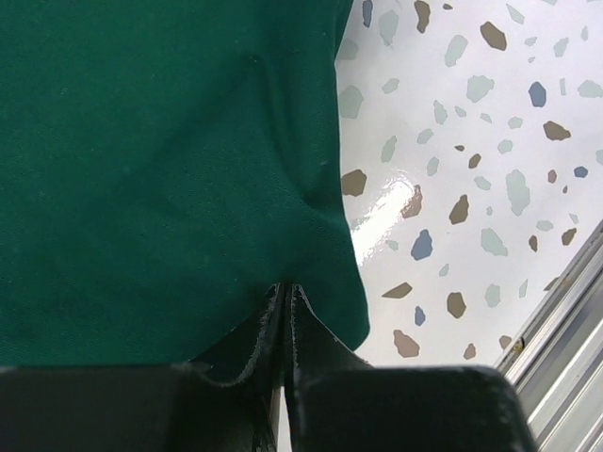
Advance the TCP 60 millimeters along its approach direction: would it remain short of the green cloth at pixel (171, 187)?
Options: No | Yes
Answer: No
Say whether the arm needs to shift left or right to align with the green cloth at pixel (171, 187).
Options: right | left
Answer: left
